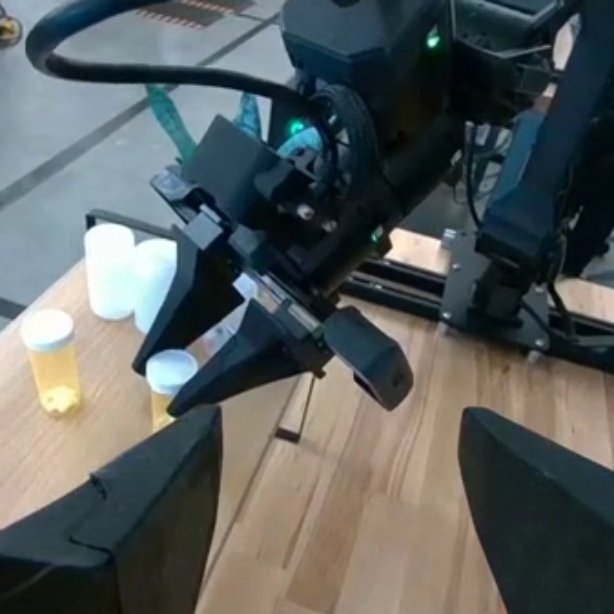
Operator: Would pushing the cap located at <172, 367> toward the yellow medicine bottle located at <46, 328> send it rightward in this image?
Robot: No
Operator: If the gripper's shell got scuffed by the yellow medicine bottle located at <46, 328>, which side, right or left in the camera's view, would the scuff least likely be on?
Robot: Right
